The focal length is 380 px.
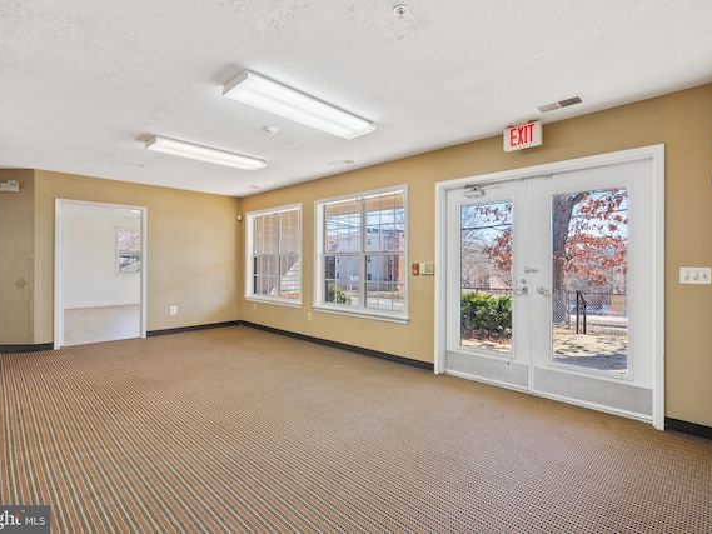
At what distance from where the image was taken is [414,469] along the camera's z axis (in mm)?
2315

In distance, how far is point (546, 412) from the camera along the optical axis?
3181mm

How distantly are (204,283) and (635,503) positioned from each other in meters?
6.75

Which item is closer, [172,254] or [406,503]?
[406,503]

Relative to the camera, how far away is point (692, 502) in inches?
77.7

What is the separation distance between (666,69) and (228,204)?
22.0ft

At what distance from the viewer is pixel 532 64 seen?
2450mm

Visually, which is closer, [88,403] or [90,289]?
[88,403]

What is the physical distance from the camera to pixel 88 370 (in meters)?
4.49

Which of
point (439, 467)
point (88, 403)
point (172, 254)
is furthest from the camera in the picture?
point (172, 254)

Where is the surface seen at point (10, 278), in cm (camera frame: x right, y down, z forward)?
(-474, 15, 537)

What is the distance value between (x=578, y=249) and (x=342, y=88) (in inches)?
94.6

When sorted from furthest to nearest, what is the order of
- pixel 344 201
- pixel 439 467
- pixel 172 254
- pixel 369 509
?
pixel 172 254 > pixel 344 201 > pixel 439 467 > pixel 369 509

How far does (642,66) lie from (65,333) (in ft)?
27.7

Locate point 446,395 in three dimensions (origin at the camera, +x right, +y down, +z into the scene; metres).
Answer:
(0.85, 1.21, 3.58)

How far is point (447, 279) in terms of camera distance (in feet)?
14.1

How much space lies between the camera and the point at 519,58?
238 cm

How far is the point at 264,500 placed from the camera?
203 centimetres

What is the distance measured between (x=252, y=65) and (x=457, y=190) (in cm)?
253

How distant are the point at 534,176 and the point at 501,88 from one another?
3.67 ft

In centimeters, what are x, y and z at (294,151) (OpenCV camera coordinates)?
(-71, -133, 444)

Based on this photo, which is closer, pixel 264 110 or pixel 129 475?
pixel 129 475

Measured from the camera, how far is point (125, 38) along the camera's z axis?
87.6 inches
